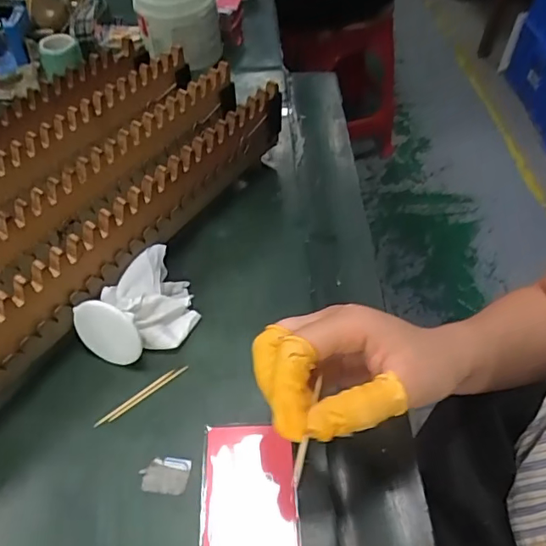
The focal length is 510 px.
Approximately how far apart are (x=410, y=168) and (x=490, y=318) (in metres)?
1.373

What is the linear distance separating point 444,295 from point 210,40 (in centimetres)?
98.0

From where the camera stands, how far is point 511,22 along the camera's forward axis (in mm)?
1976

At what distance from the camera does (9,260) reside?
1.183 feet

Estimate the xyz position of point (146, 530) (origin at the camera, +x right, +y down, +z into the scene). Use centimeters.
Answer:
(-7.4, 15.0, 29.5)

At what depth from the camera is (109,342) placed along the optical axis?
352 millimetres

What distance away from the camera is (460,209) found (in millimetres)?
1567

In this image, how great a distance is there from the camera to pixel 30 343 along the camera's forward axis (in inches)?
13.09

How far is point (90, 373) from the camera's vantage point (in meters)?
0.361

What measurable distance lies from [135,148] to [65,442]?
0.767 feet

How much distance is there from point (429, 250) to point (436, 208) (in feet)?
0.599

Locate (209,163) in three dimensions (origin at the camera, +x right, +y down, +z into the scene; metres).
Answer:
(-0.052, -0.091, 0.421)

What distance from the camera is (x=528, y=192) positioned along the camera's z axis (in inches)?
63.73

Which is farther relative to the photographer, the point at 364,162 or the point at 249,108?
the point at 364,162

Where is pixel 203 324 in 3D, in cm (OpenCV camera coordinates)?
(-5.3, 3.9, 38.8)

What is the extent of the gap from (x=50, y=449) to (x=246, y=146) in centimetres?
28.2

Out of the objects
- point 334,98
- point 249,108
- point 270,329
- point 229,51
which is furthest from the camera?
point 229,51

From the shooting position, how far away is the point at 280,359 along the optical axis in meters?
0.258

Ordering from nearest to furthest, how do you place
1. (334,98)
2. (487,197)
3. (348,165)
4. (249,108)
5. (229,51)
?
1. (249,108)
2. (348,165)
3. (334,98)
4. (229,51)
5. (487,197)

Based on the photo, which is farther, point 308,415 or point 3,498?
point 3,498

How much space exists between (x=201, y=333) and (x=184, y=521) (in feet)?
0.431

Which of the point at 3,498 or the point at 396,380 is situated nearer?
the point at 396,380

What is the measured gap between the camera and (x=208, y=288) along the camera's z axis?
0.406m
